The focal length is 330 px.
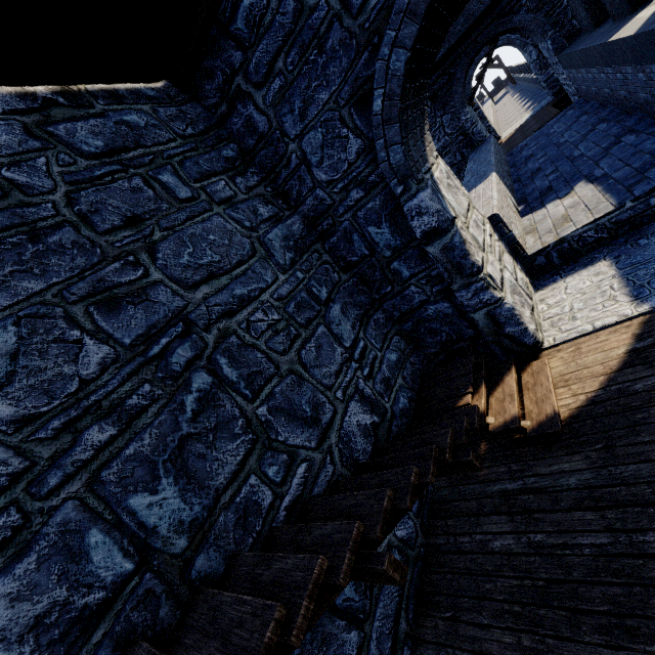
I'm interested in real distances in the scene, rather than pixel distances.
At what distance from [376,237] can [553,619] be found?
4195mm

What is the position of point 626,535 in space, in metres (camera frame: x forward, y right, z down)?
(2.54, 2.32, 1.61)

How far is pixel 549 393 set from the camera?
12.6 feet

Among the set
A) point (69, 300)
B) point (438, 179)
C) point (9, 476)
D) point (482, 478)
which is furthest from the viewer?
point (438, 179)

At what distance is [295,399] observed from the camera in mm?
3371

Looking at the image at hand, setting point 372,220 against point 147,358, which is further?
point 372,220

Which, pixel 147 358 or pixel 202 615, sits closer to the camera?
pixel 202 615

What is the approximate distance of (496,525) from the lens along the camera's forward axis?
328 cm

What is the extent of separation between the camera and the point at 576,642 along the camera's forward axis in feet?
7.59

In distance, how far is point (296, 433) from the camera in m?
3.20

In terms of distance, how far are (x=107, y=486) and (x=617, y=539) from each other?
376 centimetres

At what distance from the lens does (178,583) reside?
213 centimetres

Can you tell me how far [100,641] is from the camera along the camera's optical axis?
5.92ft

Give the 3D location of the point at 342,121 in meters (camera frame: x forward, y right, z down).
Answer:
(3.92, 0.18, -2.47)

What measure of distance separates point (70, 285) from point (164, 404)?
1142mm

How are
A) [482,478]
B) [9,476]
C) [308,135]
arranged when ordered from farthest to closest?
1. [308,135]
2. [482,478]
3. [9,476]

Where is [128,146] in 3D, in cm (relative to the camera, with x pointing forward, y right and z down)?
(337, -205, -186)

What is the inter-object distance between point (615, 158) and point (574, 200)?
118 cm

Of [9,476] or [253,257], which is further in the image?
[253,257]

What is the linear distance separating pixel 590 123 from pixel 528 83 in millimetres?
27221

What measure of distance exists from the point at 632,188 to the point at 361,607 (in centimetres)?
684

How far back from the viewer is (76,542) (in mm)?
1905

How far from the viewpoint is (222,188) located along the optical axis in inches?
159
